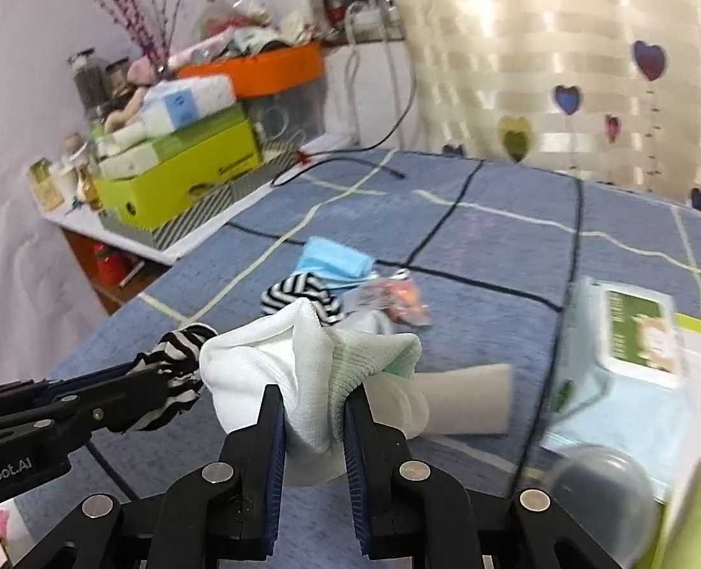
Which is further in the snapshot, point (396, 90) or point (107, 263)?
point (107, 263)

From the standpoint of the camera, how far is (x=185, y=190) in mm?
583

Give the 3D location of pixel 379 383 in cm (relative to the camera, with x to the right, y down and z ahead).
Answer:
(1.0, 3.2, 12.4)

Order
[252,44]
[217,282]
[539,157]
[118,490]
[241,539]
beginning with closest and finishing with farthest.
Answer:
[241,539]
[118,490]
[217,282]
[539,157]
[252,44]

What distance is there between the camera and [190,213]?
1.763ft

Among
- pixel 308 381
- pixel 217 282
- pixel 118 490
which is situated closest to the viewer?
pixel 308 381

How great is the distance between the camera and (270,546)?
0.065 meters

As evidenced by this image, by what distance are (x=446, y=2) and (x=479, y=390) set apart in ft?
1.903

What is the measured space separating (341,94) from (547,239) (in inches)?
22.14

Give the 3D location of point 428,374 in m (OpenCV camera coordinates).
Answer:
(0.052, 0.060, 0.254)

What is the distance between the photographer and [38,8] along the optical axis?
601mm

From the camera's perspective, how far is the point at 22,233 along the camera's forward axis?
79.7 cm

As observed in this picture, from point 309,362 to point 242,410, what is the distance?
0.119 ft

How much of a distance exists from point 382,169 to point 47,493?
1.975 feet

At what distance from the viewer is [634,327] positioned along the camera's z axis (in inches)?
8.26

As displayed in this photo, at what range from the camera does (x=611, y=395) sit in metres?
0.181

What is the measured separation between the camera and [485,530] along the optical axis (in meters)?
0.065

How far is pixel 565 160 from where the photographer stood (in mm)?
529

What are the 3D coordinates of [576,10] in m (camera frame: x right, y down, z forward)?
(0.344, -0.398, 0.401)

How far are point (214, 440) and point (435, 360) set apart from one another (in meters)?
0.181

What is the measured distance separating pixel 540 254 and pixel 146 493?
42.9 centimetres

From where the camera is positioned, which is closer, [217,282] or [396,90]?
[217,282]

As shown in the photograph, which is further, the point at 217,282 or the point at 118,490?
the point at 217,282
